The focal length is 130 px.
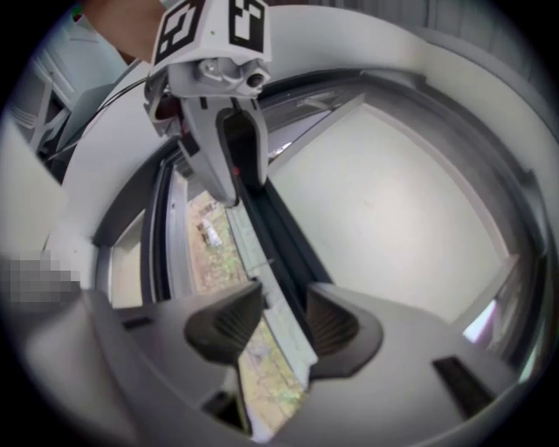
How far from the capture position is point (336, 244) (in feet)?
1.17

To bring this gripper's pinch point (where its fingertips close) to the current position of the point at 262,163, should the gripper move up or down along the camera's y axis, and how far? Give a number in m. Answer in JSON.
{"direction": "up", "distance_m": 0.121}

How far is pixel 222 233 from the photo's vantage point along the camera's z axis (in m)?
1.82

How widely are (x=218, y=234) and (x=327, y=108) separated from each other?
6.176 ft

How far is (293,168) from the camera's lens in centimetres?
48.7

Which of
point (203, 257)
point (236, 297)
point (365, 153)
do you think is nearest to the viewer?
point (236, 297)

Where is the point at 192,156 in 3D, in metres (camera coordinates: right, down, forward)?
(-0.074, -0.053, 0.090)

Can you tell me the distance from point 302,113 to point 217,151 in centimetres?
47.3

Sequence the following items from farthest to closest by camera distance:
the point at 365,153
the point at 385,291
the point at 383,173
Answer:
the point at 365,153 → the point at 383,173 → the point at 385,291

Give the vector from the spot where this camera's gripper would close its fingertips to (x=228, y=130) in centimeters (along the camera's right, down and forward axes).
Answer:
(-5.8, -16.2, 2.8)

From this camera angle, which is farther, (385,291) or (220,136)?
(385,291)

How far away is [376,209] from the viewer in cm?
32.0

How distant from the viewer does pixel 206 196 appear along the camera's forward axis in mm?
2032

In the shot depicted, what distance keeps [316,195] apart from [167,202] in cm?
41.6

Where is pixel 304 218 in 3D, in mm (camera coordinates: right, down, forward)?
(73, -6, 422)

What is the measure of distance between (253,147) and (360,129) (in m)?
0.47

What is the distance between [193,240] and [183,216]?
1.64 metres

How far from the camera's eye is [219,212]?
1957mm

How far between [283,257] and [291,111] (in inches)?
18.99

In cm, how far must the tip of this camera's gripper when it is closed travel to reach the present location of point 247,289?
2.3

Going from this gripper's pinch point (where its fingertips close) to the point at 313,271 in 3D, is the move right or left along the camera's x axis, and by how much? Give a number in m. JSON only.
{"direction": "right", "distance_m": 0.036}

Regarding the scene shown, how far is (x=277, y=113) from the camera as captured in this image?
357 millimetres

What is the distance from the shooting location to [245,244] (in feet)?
1.66

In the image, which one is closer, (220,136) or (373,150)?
(220,136)

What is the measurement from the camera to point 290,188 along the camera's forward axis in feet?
1.56

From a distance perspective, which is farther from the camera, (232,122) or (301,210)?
(301,210)

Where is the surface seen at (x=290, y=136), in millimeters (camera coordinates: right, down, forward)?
(35, -347, 490)
